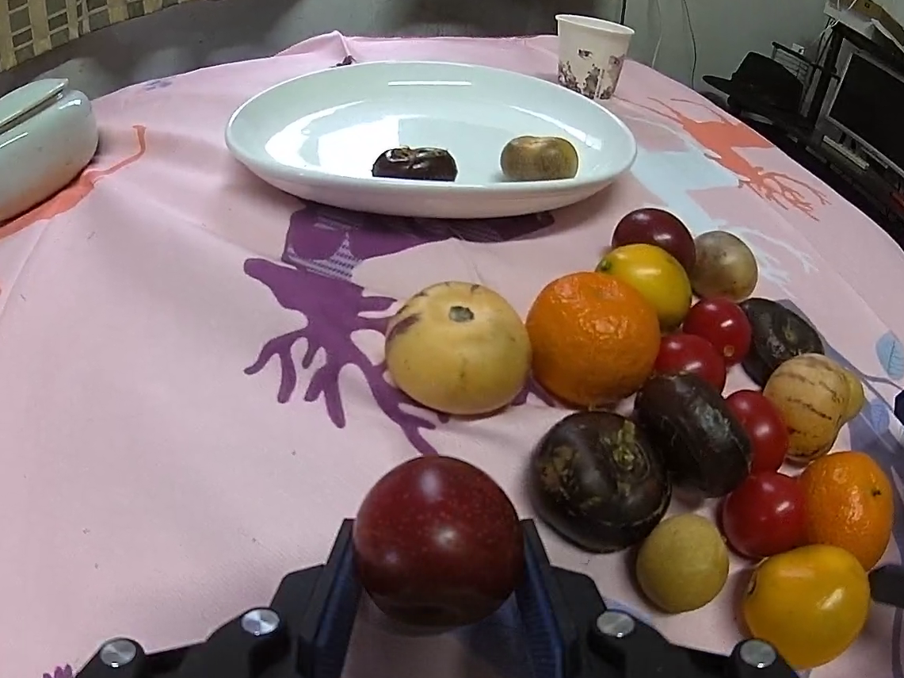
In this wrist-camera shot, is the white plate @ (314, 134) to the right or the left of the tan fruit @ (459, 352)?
left
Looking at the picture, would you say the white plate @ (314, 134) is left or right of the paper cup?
left
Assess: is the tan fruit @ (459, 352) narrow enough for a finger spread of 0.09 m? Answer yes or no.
Yes
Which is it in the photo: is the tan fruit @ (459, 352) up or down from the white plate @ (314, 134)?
down
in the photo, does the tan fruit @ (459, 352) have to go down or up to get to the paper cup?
up
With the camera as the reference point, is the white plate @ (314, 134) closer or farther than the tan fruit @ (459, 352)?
farther
